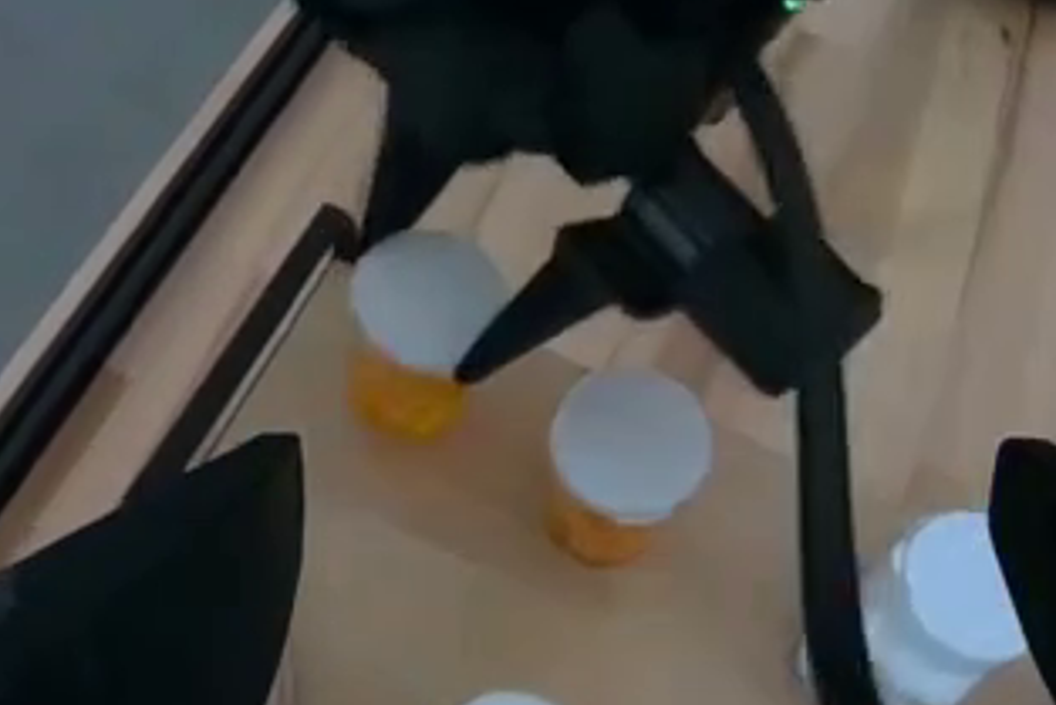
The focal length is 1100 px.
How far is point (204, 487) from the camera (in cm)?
9.0
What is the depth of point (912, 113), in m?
0.67
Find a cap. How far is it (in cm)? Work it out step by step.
Pixel: (625, 433)
Endpoints: (560, 408), (702, 479)
Span in pixels = √((702 - 560)² + (479 - 408)²) = 159 px
Real span ≈ 4.5 cm
Distance from the camera = focal length · real span / span in pixels = 1100 · 4.5 / 159 = 31.1 cm
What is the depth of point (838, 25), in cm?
69.4
